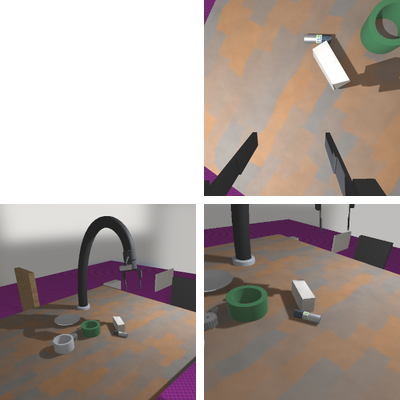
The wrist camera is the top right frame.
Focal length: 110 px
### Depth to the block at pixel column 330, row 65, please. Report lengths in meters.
Approximately 0.251 meters.

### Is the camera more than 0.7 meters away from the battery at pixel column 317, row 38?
No.

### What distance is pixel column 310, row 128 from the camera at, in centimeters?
Approximately 30.8 centimeters.

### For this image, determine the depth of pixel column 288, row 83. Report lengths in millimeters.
Approximately 314 millimeters.

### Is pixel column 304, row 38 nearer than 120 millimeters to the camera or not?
No.

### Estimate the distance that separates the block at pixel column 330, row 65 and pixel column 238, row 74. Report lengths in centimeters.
Approximately 27.4 centimeters.

